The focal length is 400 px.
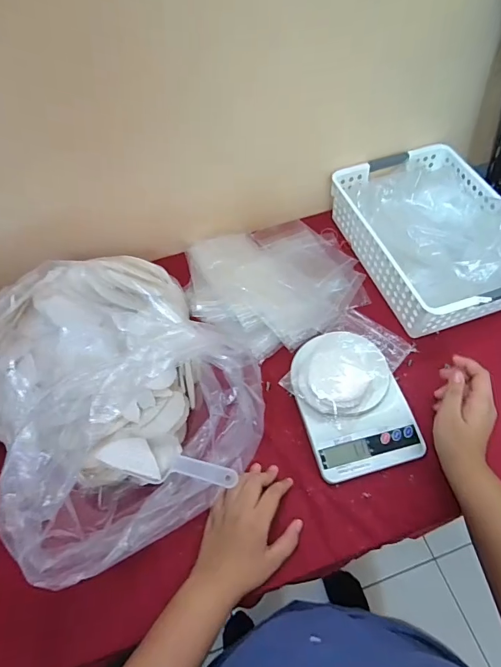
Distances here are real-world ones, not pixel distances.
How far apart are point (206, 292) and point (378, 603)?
1.013 metres

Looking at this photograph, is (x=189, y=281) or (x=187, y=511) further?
(x=189, y=281)

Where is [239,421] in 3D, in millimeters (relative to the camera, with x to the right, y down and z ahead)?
(-13, 104, 475)

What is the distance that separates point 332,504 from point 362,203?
0.421 m

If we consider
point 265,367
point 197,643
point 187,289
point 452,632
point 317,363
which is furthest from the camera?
point 452,632

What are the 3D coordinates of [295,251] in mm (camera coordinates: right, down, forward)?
(74, -135, 656)

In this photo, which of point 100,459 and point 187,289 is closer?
point 100,459

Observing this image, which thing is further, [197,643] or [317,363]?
[317,363]

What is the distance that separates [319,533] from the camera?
444 millimetres

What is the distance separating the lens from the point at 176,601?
1.253ft

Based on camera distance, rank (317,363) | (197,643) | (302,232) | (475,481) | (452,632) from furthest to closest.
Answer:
(452,632) → (302,232) → (317,363) → (475,481) → (197,643)

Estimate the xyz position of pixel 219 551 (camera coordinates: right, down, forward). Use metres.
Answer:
(-0.032, 0.225, 0.412)

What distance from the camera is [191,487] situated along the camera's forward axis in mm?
457

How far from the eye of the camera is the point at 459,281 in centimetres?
50.9

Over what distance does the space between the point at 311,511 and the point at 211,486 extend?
11.6 cm

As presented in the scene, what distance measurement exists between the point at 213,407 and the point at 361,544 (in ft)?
0.721

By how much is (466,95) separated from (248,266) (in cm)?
43.9

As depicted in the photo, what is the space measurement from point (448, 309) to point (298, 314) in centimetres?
19.0

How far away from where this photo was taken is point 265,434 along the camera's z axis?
502mm

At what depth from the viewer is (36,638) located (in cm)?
42.6

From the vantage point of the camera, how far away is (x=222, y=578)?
0.392m

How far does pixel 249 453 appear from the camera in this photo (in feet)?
1.524

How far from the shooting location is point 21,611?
1.401 feet
